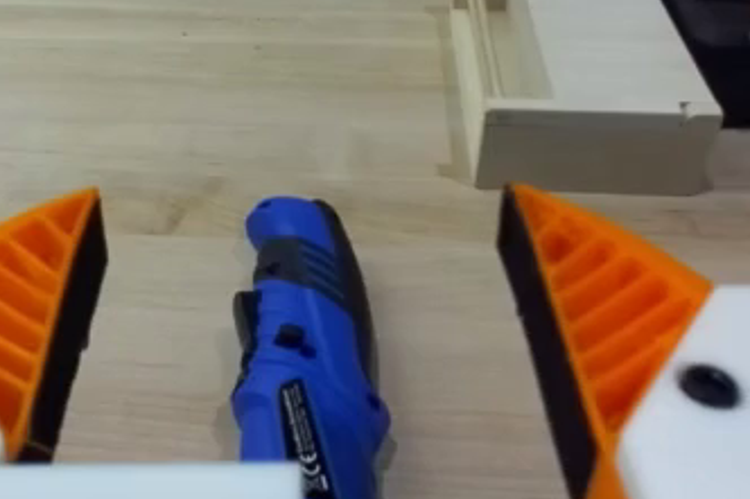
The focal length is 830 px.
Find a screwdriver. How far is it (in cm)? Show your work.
Position in the image: (308, 357)
Endpoints: (236, 387), (378, 387)
Apparent size = 378 - 236 = 142 px
Actual size ≈ 5.1 cm
Depth = focal length × actual size / apparent size = 830 × 5.1 / 142 = 29.8 cm
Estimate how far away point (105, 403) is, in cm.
33.2
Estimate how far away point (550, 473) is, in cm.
30.5
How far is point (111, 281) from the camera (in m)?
0.383
